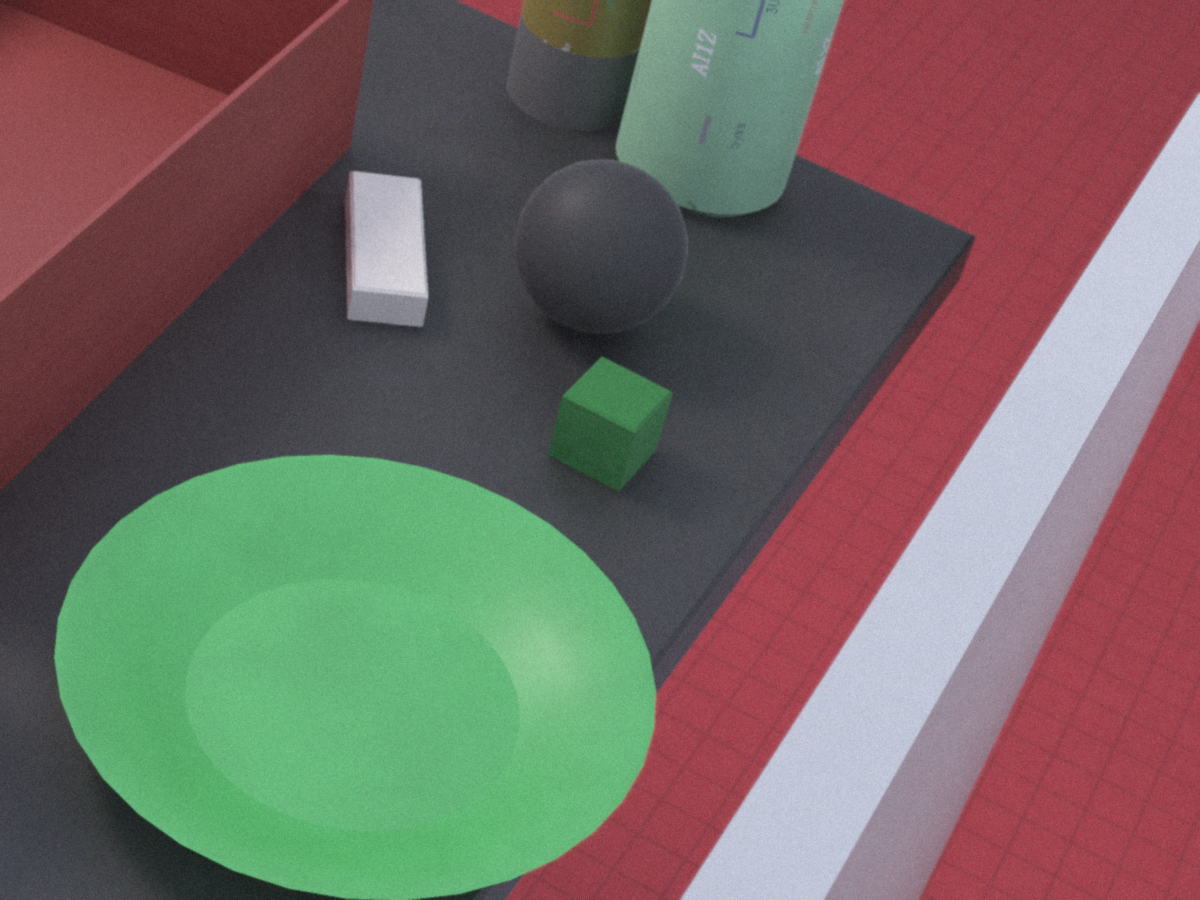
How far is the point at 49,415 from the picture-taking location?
0.781 meters

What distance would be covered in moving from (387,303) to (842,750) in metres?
0.516

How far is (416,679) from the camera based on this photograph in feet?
2.410

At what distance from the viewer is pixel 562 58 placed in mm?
1001

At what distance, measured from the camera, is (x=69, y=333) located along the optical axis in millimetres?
769

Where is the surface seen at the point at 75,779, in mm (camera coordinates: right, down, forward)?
(-164, 103, 679)

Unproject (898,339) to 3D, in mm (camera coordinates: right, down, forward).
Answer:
(131, -48, 953)

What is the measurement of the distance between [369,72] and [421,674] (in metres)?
0.387

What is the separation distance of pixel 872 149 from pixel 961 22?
396 mm

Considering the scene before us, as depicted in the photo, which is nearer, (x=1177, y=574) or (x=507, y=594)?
(x=507, y=594)

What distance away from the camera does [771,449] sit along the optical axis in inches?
34.41

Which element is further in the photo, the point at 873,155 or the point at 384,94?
the point at 873,155

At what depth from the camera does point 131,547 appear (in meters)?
0.729

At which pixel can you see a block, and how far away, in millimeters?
[609,423], 818 millimeters

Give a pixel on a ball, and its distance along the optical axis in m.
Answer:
(601, 246), 0.858 m

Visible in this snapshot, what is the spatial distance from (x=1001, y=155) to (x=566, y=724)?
6.727 ft

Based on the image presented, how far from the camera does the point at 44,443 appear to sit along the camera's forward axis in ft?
2.581

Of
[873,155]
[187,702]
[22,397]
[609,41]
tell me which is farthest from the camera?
[873,155]

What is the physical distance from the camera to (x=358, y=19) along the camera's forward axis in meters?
0.919
